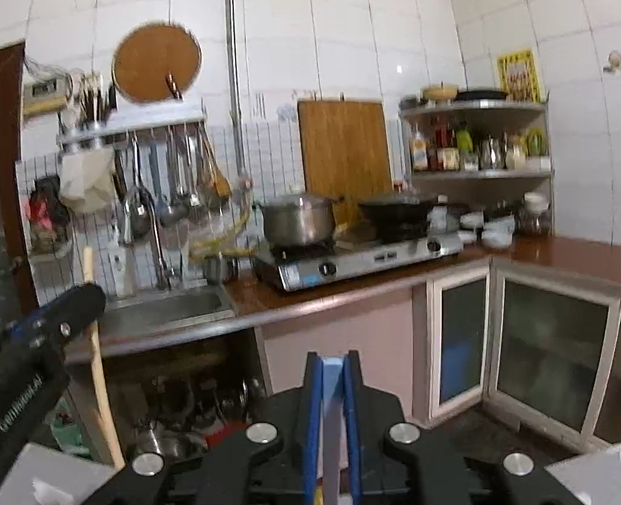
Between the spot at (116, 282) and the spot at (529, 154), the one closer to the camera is the spot at (116, 282).
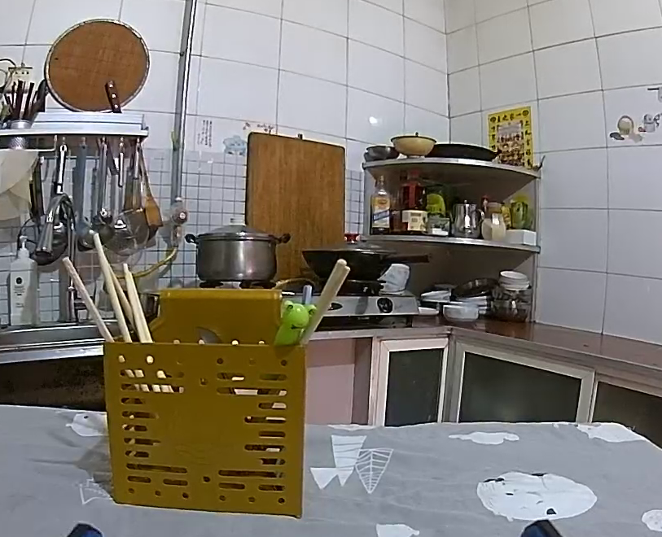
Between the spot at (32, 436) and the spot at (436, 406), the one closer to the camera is the spot at (32, 436).
